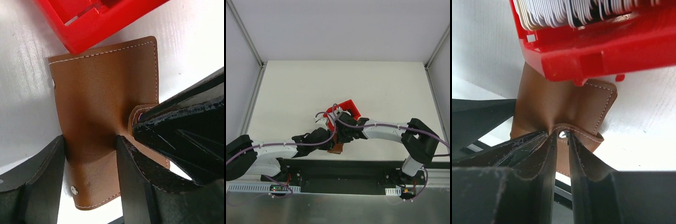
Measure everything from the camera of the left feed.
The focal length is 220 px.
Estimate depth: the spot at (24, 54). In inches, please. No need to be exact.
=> 5 inches
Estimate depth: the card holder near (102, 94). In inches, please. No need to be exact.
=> 6 inches
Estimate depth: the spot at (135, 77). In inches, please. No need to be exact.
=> 6 inches
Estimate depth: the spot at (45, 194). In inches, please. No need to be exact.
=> 3 inches
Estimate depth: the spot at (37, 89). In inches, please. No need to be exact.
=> 5 inches
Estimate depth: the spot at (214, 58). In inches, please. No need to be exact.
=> 8 inches
